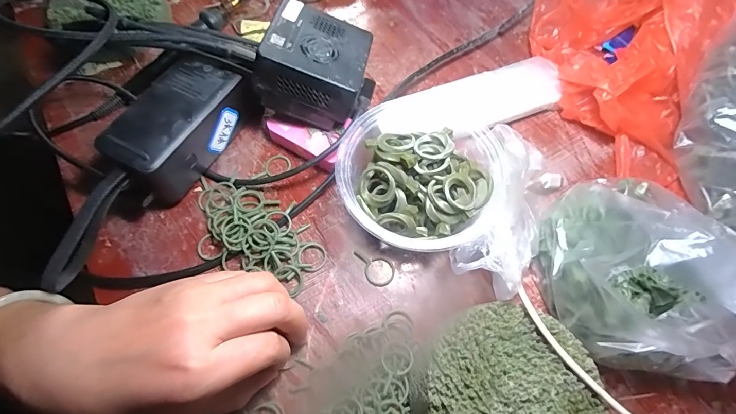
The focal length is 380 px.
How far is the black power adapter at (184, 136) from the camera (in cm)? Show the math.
Opposite edges: (229, 70), (134, 179)
Real size ≈ 11.6 cm
Apparent size = √((229 - 134)² + (179 - 70)²) = 145 px
Depth = focal length · real size / apparent size = 380 · 11.6 / 145 = 30.4 cm
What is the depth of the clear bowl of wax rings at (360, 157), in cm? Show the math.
Opposite edges: (335, 175), (504, 176)
Real size ≈ 12.7 cm
Apparent size = √((504 - 335)² + (176 - 175)²) = 169 px
Depth = focal length · real size / apparent size = 380 · 12.7 / 169 = 28.6 cm
